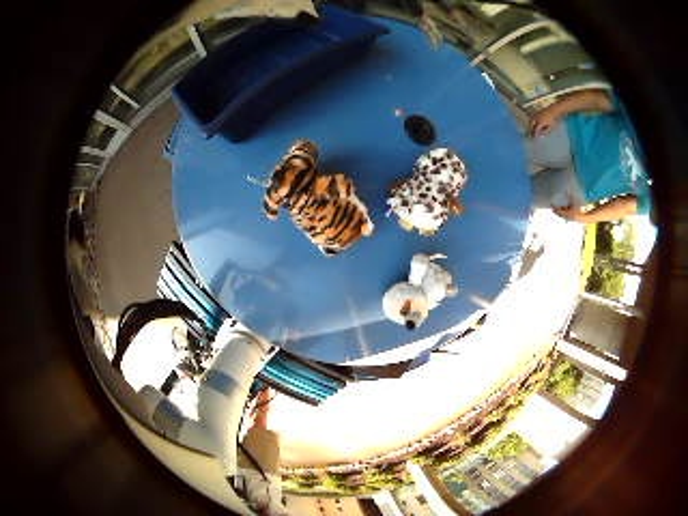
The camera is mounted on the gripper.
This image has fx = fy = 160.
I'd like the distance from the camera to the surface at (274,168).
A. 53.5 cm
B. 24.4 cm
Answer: B.
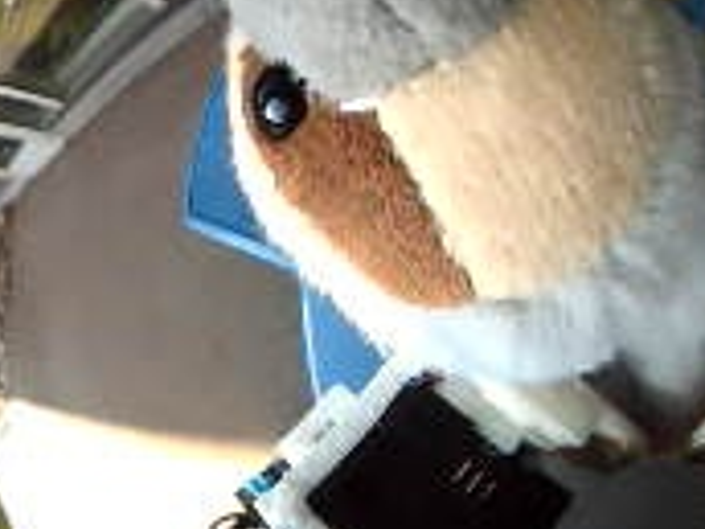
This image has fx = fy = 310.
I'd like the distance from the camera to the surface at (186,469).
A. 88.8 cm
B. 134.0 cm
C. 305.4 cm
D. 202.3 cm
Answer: B.
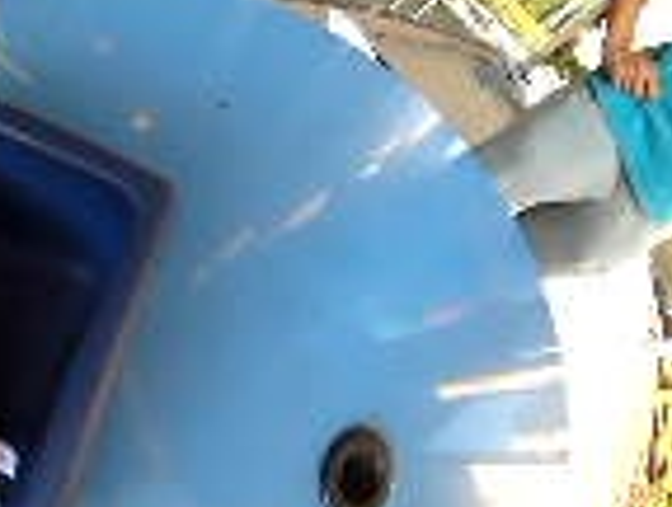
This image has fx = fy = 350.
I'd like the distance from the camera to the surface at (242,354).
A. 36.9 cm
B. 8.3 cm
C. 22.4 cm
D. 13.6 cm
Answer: C.
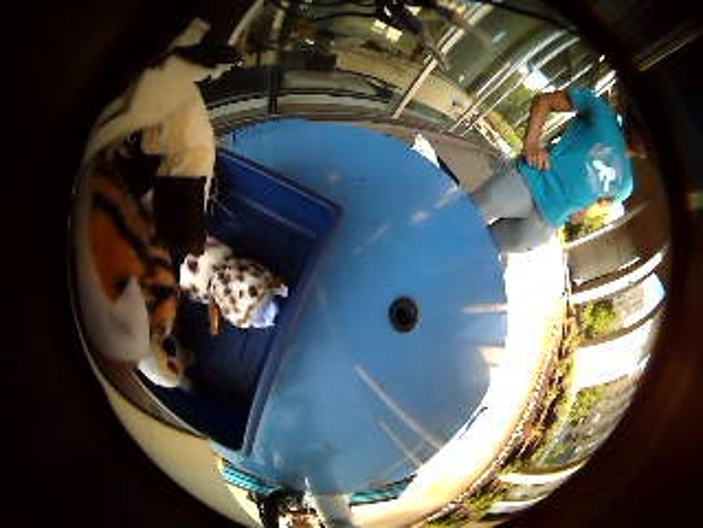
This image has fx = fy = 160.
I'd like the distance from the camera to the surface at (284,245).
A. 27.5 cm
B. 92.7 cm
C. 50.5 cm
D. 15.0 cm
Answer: A.
